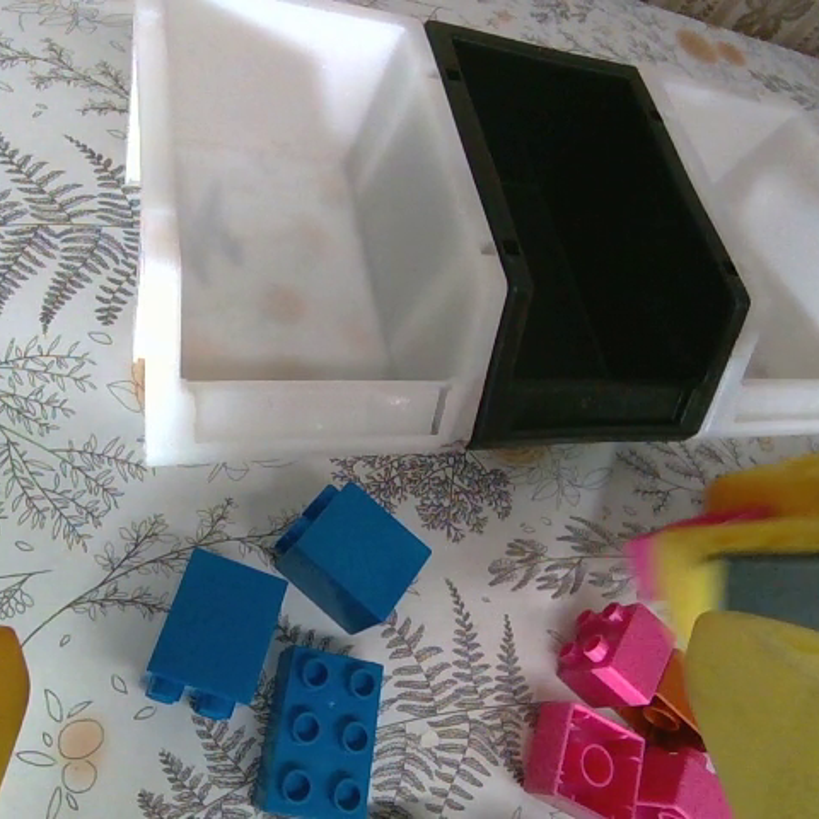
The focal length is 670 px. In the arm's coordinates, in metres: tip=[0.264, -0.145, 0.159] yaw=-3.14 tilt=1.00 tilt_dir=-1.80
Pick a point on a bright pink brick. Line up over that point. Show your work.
Bright pink brick: pixel (679, 789)
Where the gripper would land: (211, 719)
Offset right in the picture ≈ 0.159 m
Offset up in the picture ≈ -0.020 m
Picture right, in the arm's axes = (cos(yaw), sin(yaw)) = (cos(-3.14), sin(-3.14)) = (-1.000, -0.002)
Picture up, in the arm's axes = (-sin(yaw), cos(yaw)) = (0.002, -1.000)
Move = offset right × picture right + offset up × picture up = 0.159 × (-1.000, -0.002) + (-0.020) × (0.002, -1.000) = (-0.159, 0.020) m
Goal = tip + move = (0.264, -0.145) + (-0.159, 0.020) = (0.105, -0.125) m
Distance to move = √((-0.159)² + 0.020²) = 0.160 m
Already lined up (within 0.02 m)? 0.160 ≥ 0.02, so no
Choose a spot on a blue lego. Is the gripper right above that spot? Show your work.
Blue lego: pixel (224, 613)
Where the gripper would land: (211, 719)
Offset right in the picture ≈ 0.000 m
Offset up in the picture ≈ 0.028 m
Picture right, in the arm's axes = (cos(yaw), sin(yaw)) = (cos(-3.14), sin(-3.14)) = (-1.000, -0.002)
Picture up, in the arm's axes = (-sin(yaw), cos(yaw)) = (0.002, -1.000)
Move = offset right × picture right + offset up × picture up = 0.000 × (-1.000, -0.002) + 0.028 × (0.002, -1.000) = (0.000, -0.028) m
Goal = tip + move = (0.264, -0.145) + (0.000, -0.028) = (0.264, -0.173) m
Distance to move = √(0.000² + (-0.028)²) = 0.028 m
Lined up (within 0.02 m)? 0.028 ≥ 0.02, so no
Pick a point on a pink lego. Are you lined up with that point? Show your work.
Pink lego: pixel (584, 758)
Where the gripper would land: (211, 719)
Offset right in the picture ≈ 0.133 m
Offset up in the picture ≈ -0.010 m
Picture right, in the arm's axes = (cos(yaw), sin(yaw)) = (cos(-3.14), sin(-3.14)) = (-1.000, -0.002)
Picture up, in the arm's axes = (-sin(yaw), cos(yaw)) = (0.002, -1.000)
Move = offset right × picture right + offset up × picture up = 0.133 × (-1.000, -0.002) + (-0.010) × (0.002, -1.000) = (-0.133, 0.010) m
Goal = tip + move = (0.264, -0.145) + (-0.133, 0.010) = (0.131, -0.135) m
Distance to move = √((-0.133)² + 0.010²) = 0.133 m
Lined up (within 0.02 m)? 0.133 ≥ 0.02, so no
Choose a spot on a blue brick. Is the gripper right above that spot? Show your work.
Blue brick: pixel (323, 724)
Where the gripper would land: (211, 719)
Offset right in the picture ≈ 0.035 m
Offset up in the picture ≈ -0.001 m
Picture right, in the arm's axes = (cos(yaw), sin(yaw)) = (cos(-3.14), sin(-3.14)) = (-1.000, -0.002)
Picture up, in the arm's axes = (-sin(yaw), cos(yaw)) = (0.002, -1.000)
Move = offset right × picture right + offset up × picture up = 0.035 × (-1.000, -0.002) + (-0.001) × (0.002, -1.000) = (-0.035, 0.001) m
Goal = tip + move = (0.264, -0.145) + (-0.035, 0.001) = (0.229, -0.144) m
Distance to move = √((-0.035)² + 0.001²) = 0.035 m
Lined up (within 0.02 m)? 0.035 ≥ 0.02, so no
